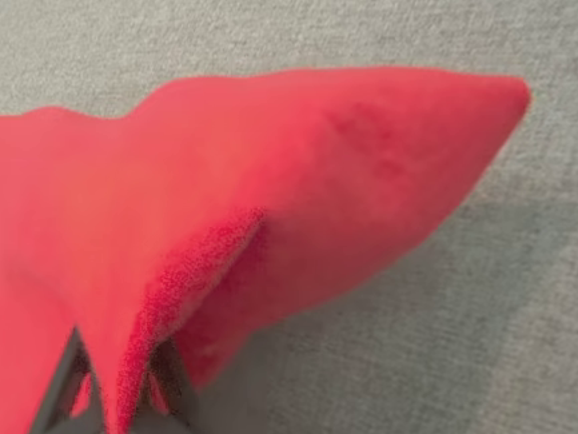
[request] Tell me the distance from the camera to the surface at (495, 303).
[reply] approx. 154 millimetres
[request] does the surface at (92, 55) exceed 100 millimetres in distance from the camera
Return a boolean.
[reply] true
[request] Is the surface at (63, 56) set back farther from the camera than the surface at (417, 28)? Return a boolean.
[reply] true
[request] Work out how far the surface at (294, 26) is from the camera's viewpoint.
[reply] approx. 225 millimetres
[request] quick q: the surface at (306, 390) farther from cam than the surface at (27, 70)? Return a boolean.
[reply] false
